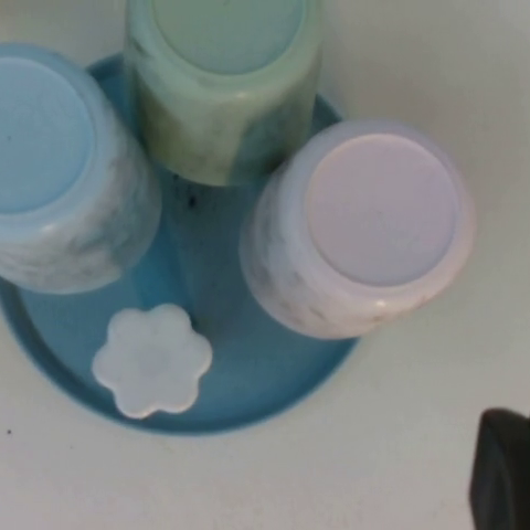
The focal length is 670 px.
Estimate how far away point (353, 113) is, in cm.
35.5
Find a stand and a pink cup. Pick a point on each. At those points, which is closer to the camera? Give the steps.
Stand: at (241, 374), depth: about 34.0 cm
Pink cup: at (379, 209), depth: about 19.6 cm
Comparison: 19.6 < 34.0
Answer: pink cup
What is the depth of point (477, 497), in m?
0.12
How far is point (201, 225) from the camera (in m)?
0.34
